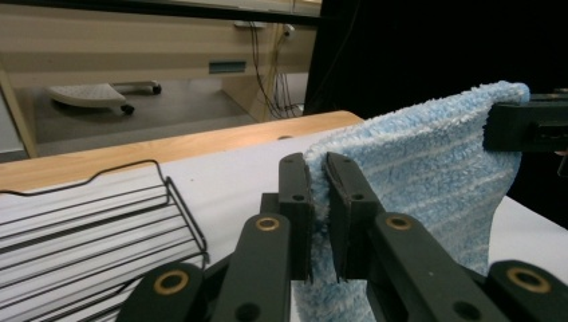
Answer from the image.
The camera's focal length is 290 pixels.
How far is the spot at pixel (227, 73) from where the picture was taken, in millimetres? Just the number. 1562
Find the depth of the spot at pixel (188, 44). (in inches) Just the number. 54.1
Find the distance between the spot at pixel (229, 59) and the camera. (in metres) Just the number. 1.535
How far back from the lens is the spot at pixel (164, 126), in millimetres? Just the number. 1650
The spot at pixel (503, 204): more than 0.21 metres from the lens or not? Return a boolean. True
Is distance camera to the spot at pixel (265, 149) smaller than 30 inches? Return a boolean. True
